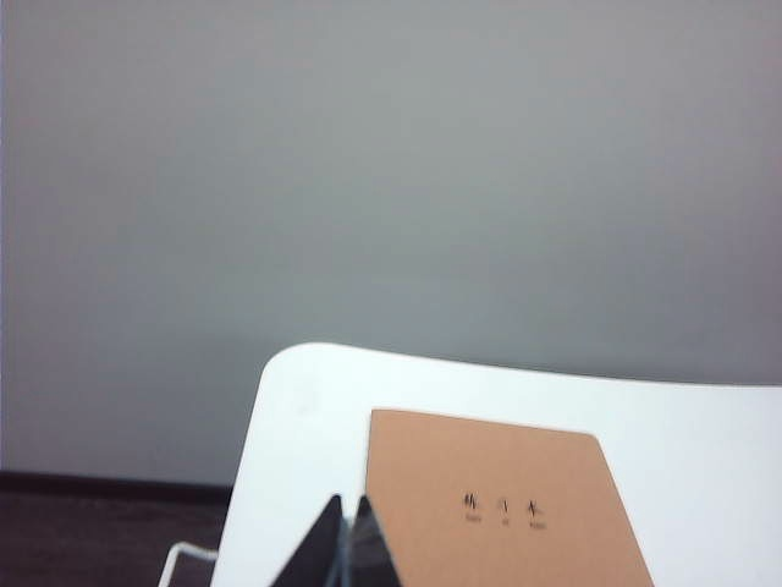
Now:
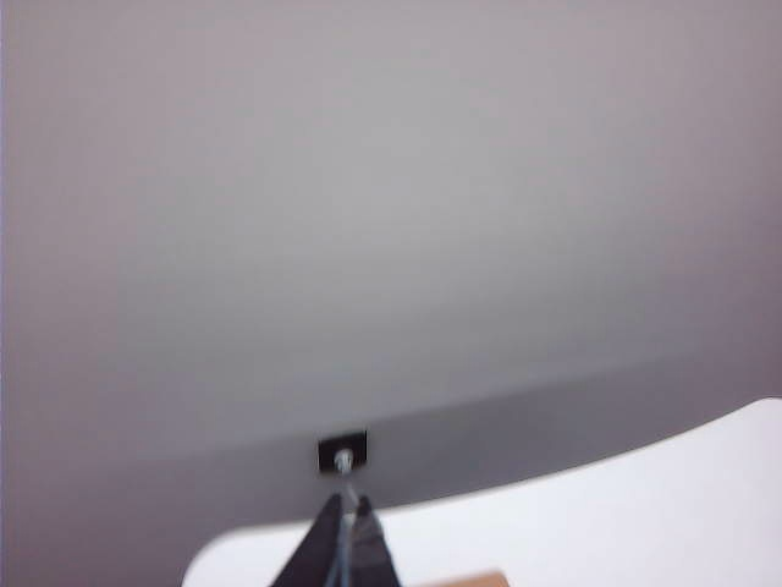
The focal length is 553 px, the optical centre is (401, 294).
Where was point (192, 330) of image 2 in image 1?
[310, 205]
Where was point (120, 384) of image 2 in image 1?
[234, 246]
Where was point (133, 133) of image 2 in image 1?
out of view
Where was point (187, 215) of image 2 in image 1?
[334, 80]
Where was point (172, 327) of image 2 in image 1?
[294, 197]
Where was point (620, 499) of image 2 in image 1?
[742, 419]
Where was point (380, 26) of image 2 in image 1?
out of view
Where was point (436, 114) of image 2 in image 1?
[600, 19]
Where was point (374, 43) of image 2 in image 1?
out of view
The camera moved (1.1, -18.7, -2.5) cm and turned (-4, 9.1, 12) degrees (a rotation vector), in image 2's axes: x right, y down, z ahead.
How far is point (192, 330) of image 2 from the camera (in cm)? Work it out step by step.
Match in image 1: (310, 205)
Lens distortion: small
Corrected for the turn = (310, 205) rotated by (4, -9.1, -12) degrees = (193, 192)
Disparity in y = 192 - 330 = -138 px
Pixels from centre = 192 - 294 = -102 px
Depth = (focal length · move down - pixels from centre · move ahead) / disparity = (553 · (-18.7) - (-102) · (-2.5)) / (-138) = (-10341.1 - 255) / (-138) = -10596.1 / (-138) = 76.8 cm
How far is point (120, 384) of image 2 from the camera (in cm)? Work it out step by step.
Match in image 1: (234, 246)
Lens distortion: small
Corrected for the turn = (234, 246) rotated by (4, -9.1, -12) degrees = (120, 251)
Disparity in y = 251 - 384 = -133 px
Pixels from centre = 251 - 294 = -43 px
Depth = (focal length · move down - pixels from centre · move ahead) / disparity = (553 · (-18.7) - (-43) · (-2.5)) / (-133) = (-10341.1 - 107.5) / (-133) = -10448.6 / (-133) = 78.6 cm
